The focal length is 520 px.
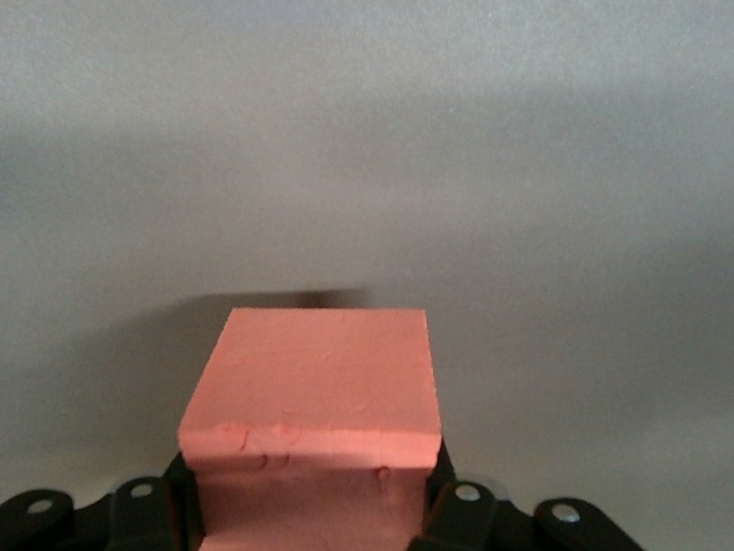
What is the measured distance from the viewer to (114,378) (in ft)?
0.647

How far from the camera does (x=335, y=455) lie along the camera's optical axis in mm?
121

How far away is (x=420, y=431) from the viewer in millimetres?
121

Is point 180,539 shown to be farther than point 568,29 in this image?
No

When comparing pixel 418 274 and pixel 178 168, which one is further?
pixel 418 274

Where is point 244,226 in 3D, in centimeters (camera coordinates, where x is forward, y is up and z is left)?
(18.8, 1.8, 4.4)

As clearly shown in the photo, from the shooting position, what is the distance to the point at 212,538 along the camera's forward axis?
0.131 meters

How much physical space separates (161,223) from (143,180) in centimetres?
1.6

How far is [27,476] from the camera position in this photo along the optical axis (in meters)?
0.203

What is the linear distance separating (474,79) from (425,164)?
0.034 metres

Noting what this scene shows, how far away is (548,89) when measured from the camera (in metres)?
0.191

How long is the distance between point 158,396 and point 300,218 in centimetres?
9.0

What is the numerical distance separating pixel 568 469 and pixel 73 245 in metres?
0.235

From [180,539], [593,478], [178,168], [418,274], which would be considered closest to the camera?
[180,539]

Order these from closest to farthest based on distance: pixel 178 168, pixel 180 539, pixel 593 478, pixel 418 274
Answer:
pixel 180 539 < pixel 178 168 < pixel 418 274 < pixel 593 478

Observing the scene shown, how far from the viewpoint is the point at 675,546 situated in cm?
28.3

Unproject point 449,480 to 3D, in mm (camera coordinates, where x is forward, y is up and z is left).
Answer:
(125, -48, -20)

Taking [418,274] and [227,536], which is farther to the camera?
[418,274]

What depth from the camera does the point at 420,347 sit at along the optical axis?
15.3cm

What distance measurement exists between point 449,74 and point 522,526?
143mm

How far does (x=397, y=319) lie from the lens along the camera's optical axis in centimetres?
16.6

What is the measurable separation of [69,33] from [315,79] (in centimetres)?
7.8

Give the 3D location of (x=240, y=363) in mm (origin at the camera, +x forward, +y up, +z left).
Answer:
(142, -24, 34)
